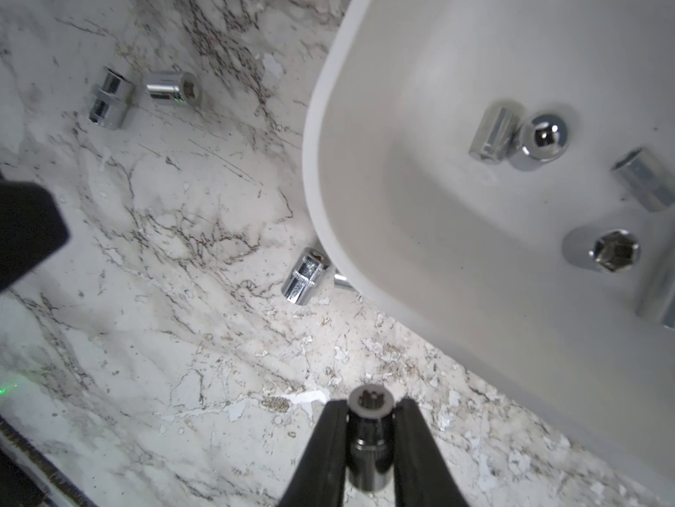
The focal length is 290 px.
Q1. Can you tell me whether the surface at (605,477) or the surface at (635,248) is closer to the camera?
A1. The surface at (635,248).

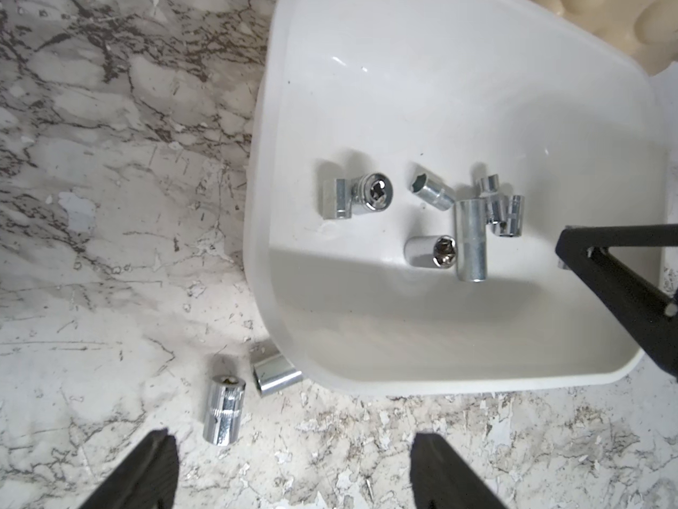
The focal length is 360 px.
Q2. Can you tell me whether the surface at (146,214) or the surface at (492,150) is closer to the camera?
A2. The surface at (146,214).

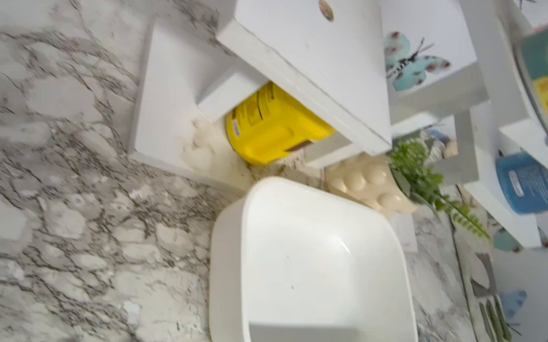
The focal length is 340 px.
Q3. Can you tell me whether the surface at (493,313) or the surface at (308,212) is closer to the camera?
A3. The surface at (308,212).

